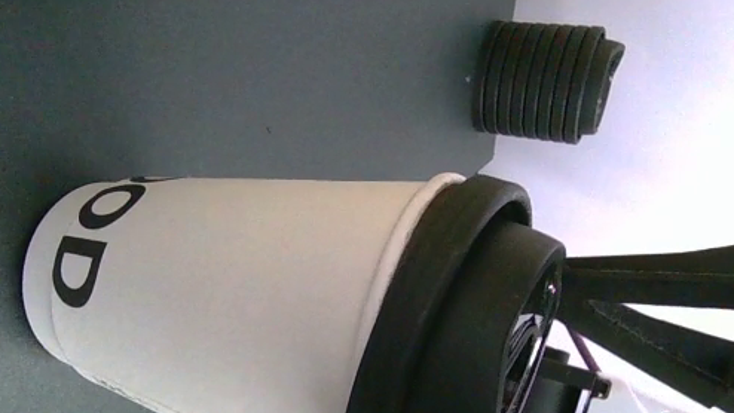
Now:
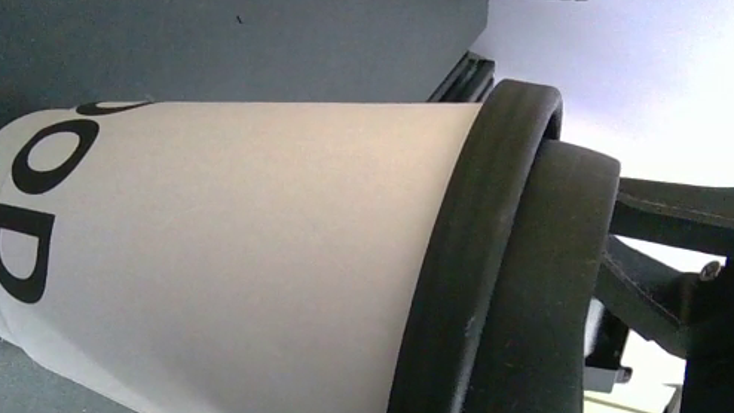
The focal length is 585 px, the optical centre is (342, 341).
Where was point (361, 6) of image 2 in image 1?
[373, 129]
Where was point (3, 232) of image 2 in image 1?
[66, 255]
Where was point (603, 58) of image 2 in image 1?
[597, 193]
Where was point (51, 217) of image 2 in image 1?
[104, 244]
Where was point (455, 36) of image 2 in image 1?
[463, 161]
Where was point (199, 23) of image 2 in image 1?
[236, 129]
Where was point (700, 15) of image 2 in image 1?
[680, 165]
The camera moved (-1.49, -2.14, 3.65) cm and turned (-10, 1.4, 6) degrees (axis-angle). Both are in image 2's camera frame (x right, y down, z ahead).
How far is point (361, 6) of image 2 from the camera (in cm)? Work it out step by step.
In image 1: (373, 129)
Lens distortion: small
Corrected for the turn = (373, 129) rotated by (10, -1.4, -6) degrees = (331, 3)
Disparity in x = 331 − 361 = -30 px
Pixels from centre = 331 − 342 = -11 px
Depth = (focal length × move right − pixels from centre × move ahead) / disparity = (585 × (-1.49) − (-11) × 3.65) / (-30) = (-871.65 − (-40.15)) / (-30) = -831.5 / (-30) = 27.7 cm
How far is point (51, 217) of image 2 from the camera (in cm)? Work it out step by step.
In image 1: (104, 244)
Lens distortion: small
Corrected for the turn = (104, 244) rotated by (10, -1.4, -6) degrees = (62, 162)
Disparity in y = 162 − 217 = -55 px
Pixels from centre = 162 − 341 = -179 px
Depth = (focal length × move down − pixels from centre × move ahead) / disparity = (585 × (-2.14) − (-179) × 3.65) / (-55) = (-1251.9 − (-653.35)) / (-55) = -598.55 / (-55) = 10.9 cm
